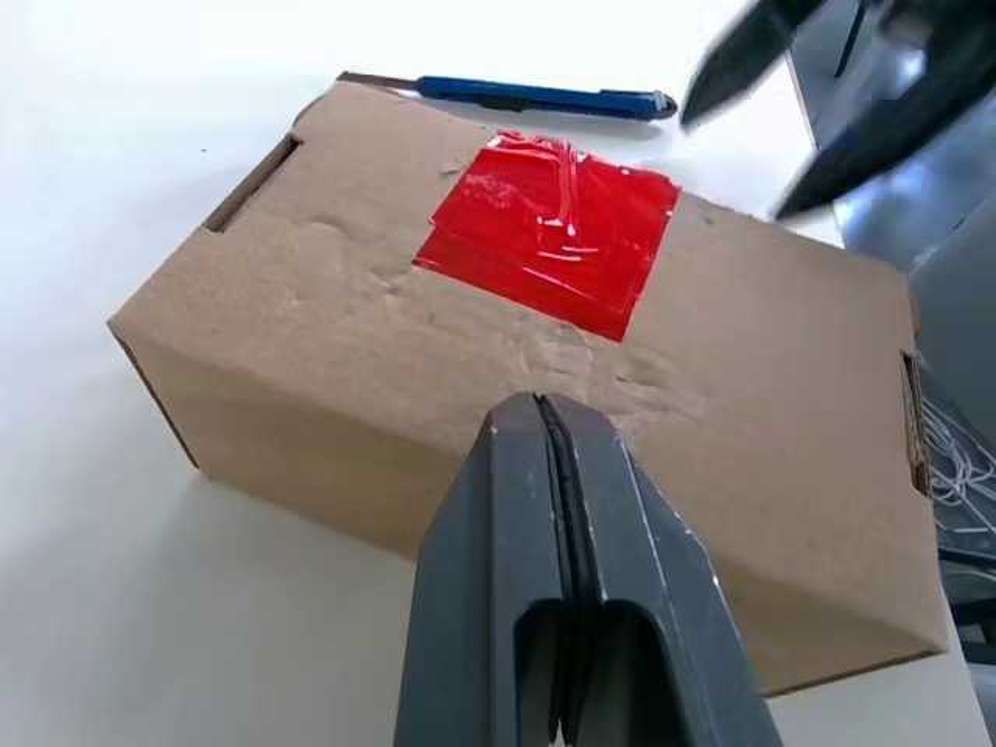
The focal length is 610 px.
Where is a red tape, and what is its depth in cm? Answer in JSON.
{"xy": [548, 226], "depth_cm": 14.7}
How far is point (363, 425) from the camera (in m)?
0.111
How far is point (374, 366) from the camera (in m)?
0.117
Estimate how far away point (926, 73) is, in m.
0.174
